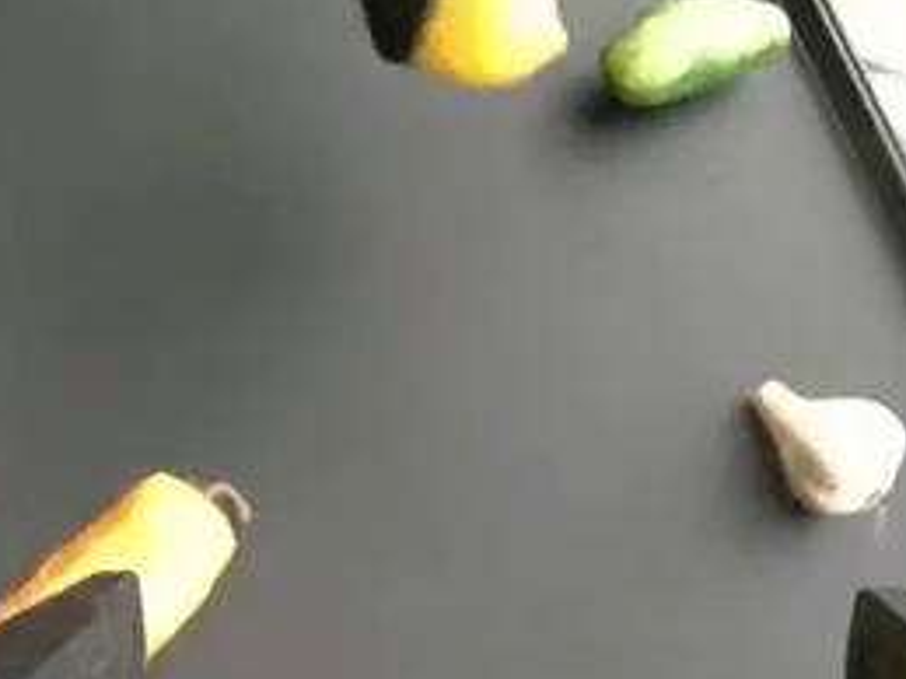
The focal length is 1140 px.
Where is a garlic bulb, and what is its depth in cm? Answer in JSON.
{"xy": [837, 435], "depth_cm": 45.8}
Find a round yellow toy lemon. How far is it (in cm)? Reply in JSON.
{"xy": [494, 36], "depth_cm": 37.6}
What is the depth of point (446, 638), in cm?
35.9
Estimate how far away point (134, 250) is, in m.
0.367
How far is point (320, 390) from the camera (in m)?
0.379
